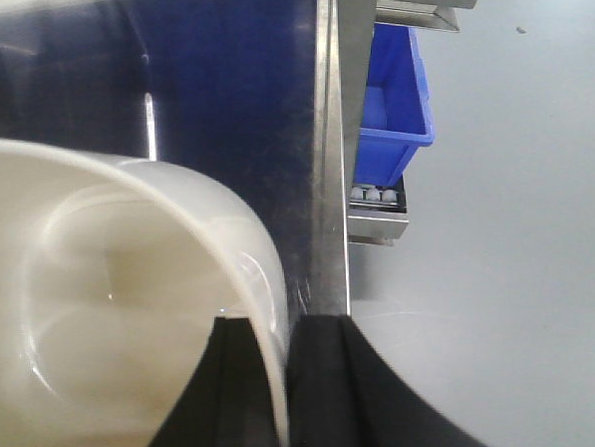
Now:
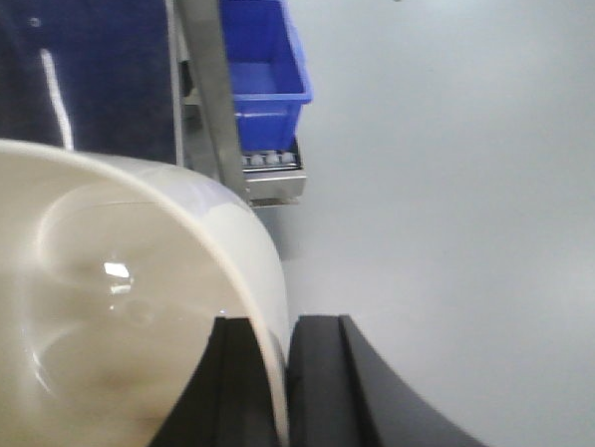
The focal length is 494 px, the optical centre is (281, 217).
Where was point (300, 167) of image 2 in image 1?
[402, 209]
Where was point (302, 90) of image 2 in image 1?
[423, 131]
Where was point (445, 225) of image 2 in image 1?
[551, 297]
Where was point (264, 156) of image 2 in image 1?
[365, 190]
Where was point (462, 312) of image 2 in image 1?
[556, 402]
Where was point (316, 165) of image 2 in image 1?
[416, 201]
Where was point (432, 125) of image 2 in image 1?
[554, 178]
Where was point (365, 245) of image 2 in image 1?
[456, 302]
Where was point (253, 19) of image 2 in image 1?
[380, 42]
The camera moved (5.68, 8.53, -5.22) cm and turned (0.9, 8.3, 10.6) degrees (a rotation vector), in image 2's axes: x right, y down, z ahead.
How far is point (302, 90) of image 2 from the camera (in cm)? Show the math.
Match in image 1: (423, 131)
Lens distortion: small
Corrected for the turn = (423, 131) rotated by (-0.9, -8.3, -10.6) degrees = (331, 124)
Shift in y = 124 − 90 = 34 px
Pixels from centre = 124 − 217 = -93 px
Depth = (focal length × move down − pixels from centre × move ahead) / shift = (494 × 8.53 − (-93) × (-5.22)) / 34 = (4213.82 − 485.46) / 34 = 3728.36 / 34 = 109.7 cm
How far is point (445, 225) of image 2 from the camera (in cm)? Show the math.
Match in image 1: (551, 297)
Lens distortion: small
Corrected for the turn = (551, 297) rotated by (-0.9, -8.3, -10.6) degrees = (475, 258)
Shift in y = 258 − 225 = 33 px
Pixels from centre = 258 − 217 = 41 px
Depth = (focal length × move down − pixels from centre × move ahead) / shift = (494 × 8.53 − 41 × (-5.22)) / 33 = (4213.82 − (-214.02)) / 33 = 4427.84 / 33 = 134.2 cm
